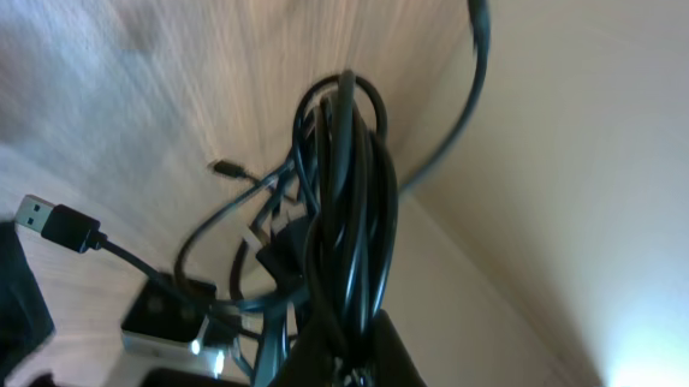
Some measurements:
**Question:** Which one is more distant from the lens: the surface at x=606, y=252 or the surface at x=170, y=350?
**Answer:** The surface at x=606, y=252

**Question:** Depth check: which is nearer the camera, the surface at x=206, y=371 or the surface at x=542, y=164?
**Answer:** The surface at x=206, y=371

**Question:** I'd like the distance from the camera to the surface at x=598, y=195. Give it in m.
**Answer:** 0.537 meters

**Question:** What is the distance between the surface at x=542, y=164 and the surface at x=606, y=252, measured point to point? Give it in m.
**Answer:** 0.176 meters

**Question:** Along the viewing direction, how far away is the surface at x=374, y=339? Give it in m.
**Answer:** 0.076 meters

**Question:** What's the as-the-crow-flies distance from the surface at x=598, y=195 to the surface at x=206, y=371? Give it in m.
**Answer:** 0.549 meters

